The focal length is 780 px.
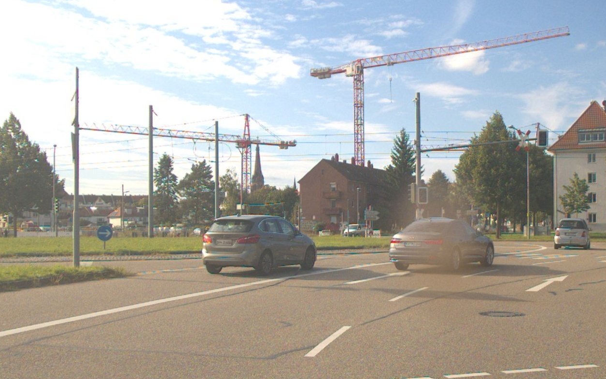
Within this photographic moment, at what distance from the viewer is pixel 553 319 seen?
11703 mm

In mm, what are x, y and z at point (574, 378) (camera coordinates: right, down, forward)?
(2700, 1786, 7545)

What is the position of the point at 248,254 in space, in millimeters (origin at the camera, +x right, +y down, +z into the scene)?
(-1408, 1600, 20305)

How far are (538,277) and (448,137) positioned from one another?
27945 millimetres

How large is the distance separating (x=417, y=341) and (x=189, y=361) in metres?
3.07

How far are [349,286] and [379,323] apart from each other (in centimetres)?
599

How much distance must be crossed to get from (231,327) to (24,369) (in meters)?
3.49

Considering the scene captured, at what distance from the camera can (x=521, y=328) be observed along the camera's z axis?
1084 cm

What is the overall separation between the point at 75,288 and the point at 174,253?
13.7 meters

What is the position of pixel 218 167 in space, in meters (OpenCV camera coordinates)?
(-6.51, -1.55, 60.75)

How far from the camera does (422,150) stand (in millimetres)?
47294

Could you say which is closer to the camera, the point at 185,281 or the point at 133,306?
the point at 133,306

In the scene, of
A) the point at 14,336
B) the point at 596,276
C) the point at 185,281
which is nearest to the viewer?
the point at 14,336

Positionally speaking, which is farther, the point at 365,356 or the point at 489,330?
the point at 489,330

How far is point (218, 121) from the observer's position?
2399 inches

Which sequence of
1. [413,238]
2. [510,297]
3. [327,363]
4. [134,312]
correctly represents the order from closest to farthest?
[327,363] < [134,312] < [510,297] < [413,238]

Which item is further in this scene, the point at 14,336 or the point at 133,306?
the point at 133,306

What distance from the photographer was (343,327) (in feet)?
36.4

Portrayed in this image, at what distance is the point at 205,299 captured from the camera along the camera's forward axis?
14861mm

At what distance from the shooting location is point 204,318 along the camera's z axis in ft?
39.9

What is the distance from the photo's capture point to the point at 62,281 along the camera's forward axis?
59.6ft

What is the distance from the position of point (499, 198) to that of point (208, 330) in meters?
70.6

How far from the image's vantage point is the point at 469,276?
785 inches
